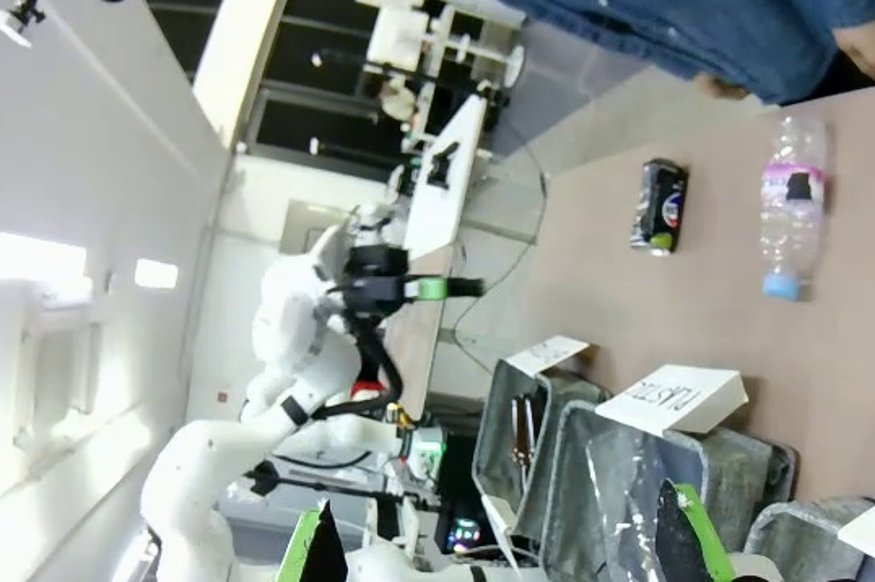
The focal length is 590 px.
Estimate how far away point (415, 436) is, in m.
1.99
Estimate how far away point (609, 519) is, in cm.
68.5
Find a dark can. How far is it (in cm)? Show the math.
Position in the image: (662, 191)
Edge pixels: (638, 203), (682, 211)
Apparent size = √((682 − 638)² + (211 − 203)²) = 45 px
True size ≈ 5.3 cm
Distance from the camera = focal length × true size / apparent size = 590 × 5.3 / 45 = 69.5 cm
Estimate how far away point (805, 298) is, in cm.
45.8
